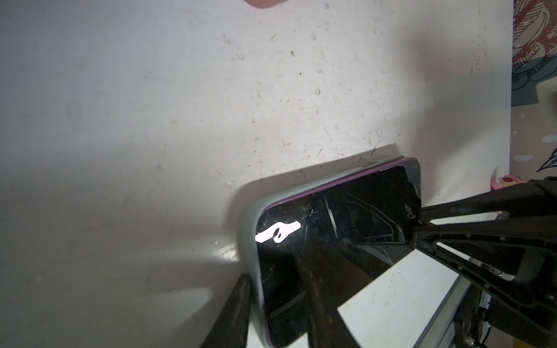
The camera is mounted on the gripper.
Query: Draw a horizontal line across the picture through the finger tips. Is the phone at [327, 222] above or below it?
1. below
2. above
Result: 2
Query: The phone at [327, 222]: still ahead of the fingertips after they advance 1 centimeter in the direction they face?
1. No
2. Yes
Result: 2
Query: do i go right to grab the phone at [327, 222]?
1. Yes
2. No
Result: 1
